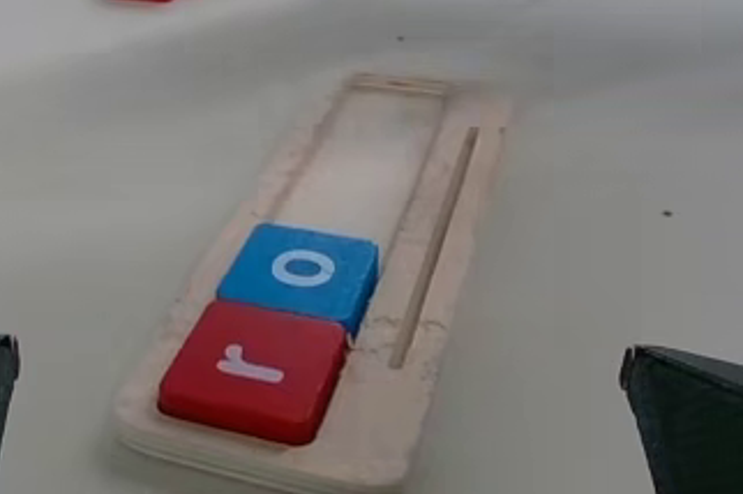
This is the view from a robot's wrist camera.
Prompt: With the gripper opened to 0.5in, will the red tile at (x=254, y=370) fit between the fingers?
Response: No.

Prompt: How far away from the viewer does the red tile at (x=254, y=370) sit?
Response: Depth: 0.170m.

